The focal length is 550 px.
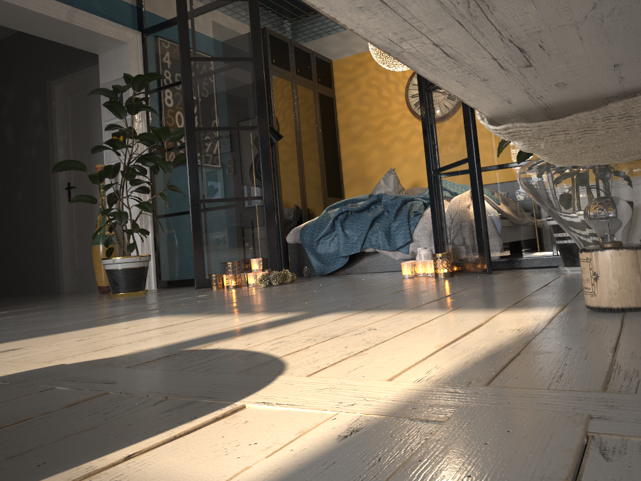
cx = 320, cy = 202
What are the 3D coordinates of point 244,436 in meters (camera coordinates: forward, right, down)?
(0.70, -0.10, 0.29)

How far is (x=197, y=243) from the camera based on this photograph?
413 centimetres

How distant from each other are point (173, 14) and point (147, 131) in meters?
1.06

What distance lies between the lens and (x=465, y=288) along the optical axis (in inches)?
94.9

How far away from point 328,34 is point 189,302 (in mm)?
5057

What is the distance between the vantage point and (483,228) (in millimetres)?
3044

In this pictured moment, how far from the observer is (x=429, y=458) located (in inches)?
22.2

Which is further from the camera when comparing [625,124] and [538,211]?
[538,211]

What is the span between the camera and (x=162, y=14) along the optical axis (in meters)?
5.01

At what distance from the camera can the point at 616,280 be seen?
139cm

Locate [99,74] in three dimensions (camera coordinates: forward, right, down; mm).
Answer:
(5204, -2073, -1206)

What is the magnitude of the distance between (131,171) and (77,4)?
5.11 ft

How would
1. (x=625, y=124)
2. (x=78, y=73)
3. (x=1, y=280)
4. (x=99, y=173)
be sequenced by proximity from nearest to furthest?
(x=625, y=124)
(x=99, y=173)
(x=78, y=73)
(x=1, y=280)

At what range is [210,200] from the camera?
165 inches

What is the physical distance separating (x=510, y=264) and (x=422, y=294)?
1.29 m

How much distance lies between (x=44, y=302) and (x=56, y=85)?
112 inches

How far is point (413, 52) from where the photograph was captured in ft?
1.28

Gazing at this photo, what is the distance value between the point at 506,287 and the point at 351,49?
5.28 metres

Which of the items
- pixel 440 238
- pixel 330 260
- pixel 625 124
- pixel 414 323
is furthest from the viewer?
pixel 330 260

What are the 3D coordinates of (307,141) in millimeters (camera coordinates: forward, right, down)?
(6369, -155, -706)

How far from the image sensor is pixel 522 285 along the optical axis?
2.34m

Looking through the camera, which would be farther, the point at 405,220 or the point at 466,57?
the point at 405,220

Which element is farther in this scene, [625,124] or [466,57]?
[625,124]
